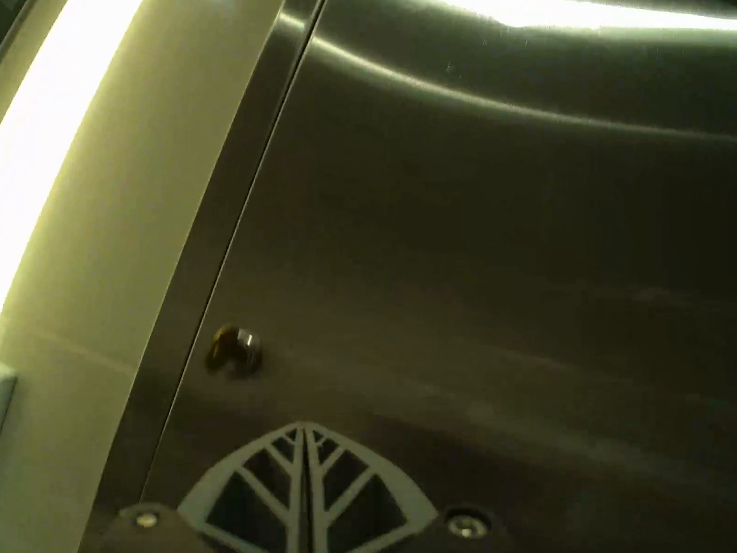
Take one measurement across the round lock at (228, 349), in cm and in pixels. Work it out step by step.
True span ≈ 2.4 cm
Endpoints: (210, 346), (261, 357)
Span in pixels = √((261 - 210)² + (357 - 346)²) = 52 px
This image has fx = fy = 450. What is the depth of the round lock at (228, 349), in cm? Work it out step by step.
Distance = focal length × true span / span in pixels = 450 × 2.4 / 52 = 20.8 cm
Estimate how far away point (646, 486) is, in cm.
15.3
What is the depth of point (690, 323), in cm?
16.0
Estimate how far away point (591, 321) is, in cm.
17.2
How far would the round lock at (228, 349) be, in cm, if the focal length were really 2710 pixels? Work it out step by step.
Distance = focal length × true span / span in pixels = 2710 × 2.4 / 52 = 125.1 cm
